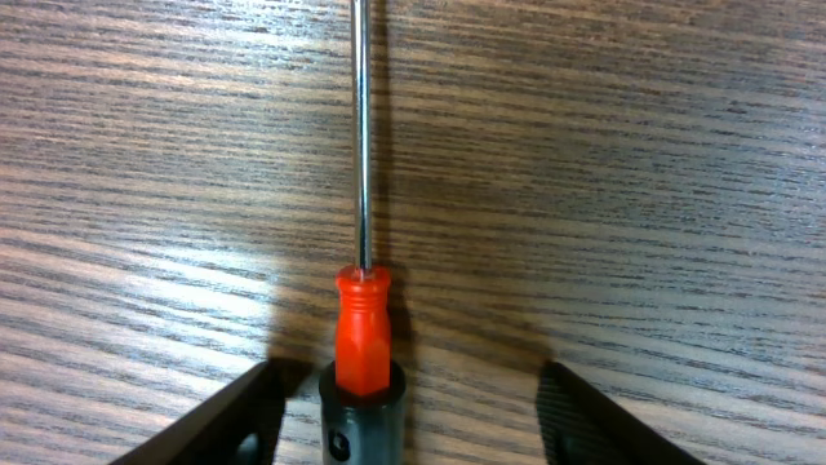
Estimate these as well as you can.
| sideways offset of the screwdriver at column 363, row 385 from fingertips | 9 mm left |
